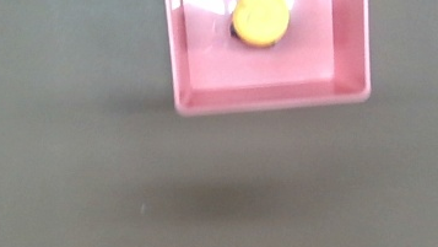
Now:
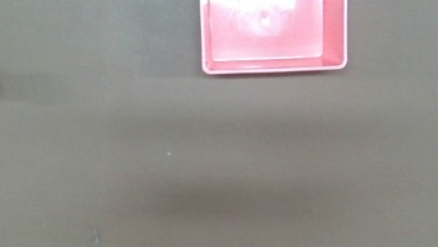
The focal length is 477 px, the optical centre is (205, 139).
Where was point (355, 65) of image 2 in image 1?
[376, 87]
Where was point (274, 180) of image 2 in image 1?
[277, 235]
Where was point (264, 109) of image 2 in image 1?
[261, 148]
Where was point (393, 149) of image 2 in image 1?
[428, 191]
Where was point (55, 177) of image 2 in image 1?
[1, 243]
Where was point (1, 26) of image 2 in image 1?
out of view
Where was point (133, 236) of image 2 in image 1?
out of view
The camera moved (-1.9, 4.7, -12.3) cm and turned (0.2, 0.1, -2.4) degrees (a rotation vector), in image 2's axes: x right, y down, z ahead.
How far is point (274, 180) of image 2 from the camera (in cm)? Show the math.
Same point in image 1: (277, 235)
Lens distortion: small
Corrected for the turn = (277, 235) rotated by (-0.2, -0.1, 2.4) degrees = (272, 240)
Shift in y = 240 - 180 = 60 px
Pixels from centre = 240 - 139 = 101 px
Depth = (focal length * move down - pixels from centre * move ahead) / shift = (477 * 4.7 - 101 * (-12.3)) / 60 = (2241.9 - (-1242.3)) / 60 = 3484.2 / 60 = 58.1 cm
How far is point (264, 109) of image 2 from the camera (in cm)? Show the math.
Same point in image 1: (261, 148)
Lens distortion: small
Corrected for the turn = (261, 148) rotated by (-0.2, -0.1, 2.4) degrees = (260, 152)
Shift in y = 152 - 109 = 43 px
Pixels from centre = 152 - 139 = 13 px
Depth = (focal length * move down - pixels from centre * move ahead) / shift = (477 * 4.7 - 13 * (-12.3)) / 43 = (2241.9 - (-159.9)) / 43 = 2401.8 / 43 = 55.9 cm
